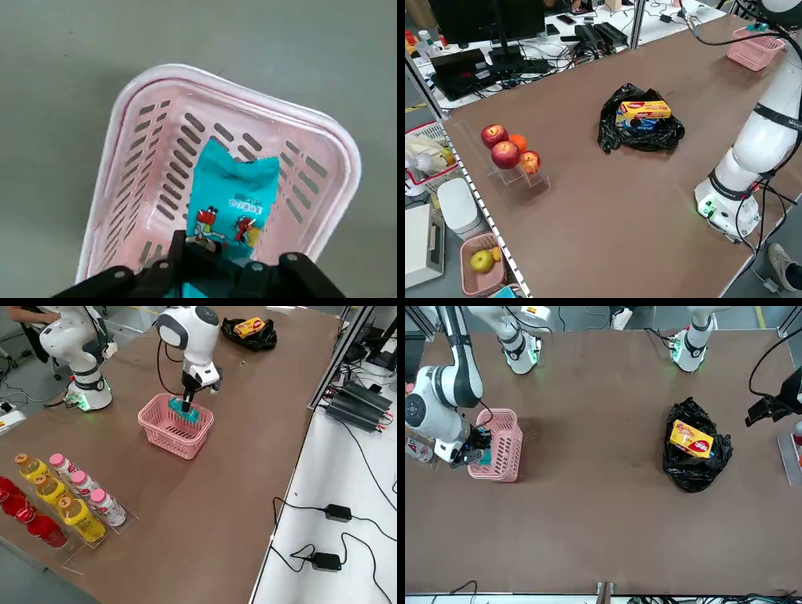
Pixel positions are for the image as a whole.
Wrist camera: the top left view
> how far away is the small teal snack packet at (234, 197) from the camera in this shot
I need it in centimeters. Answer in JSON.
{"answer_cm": 13.7}
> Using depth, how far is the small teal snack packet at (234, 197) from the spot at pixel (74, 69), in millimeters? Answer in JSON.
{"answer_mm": 298}
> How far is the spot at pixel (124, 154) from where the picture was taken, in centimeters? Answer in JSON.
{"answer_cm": 21.6}
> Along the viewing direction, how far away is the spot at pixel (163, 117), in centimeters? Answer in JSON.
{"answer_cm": 31.2}
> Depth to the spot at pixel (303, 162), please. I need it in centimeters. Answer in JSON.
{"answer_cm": 26.0}
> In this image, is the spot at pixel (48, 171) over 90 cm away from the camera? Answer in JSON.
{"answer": false}
